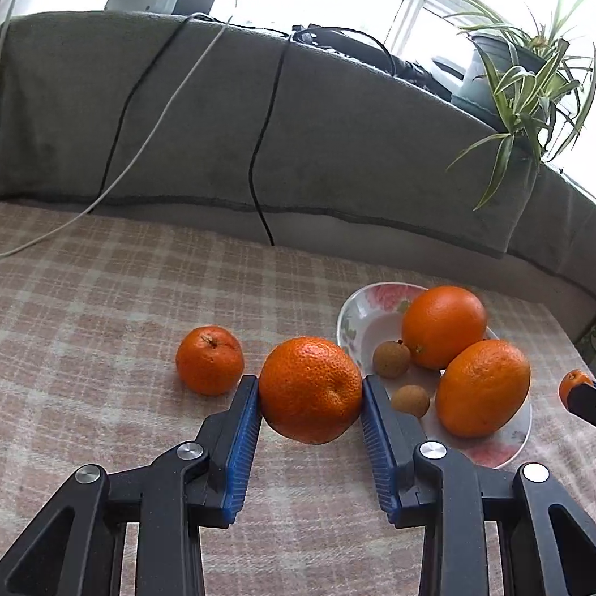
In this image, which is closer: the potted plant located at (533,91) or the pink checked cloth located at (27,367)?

The pink checked cloth.

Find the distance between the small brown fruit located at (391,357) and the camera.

9.5 in.

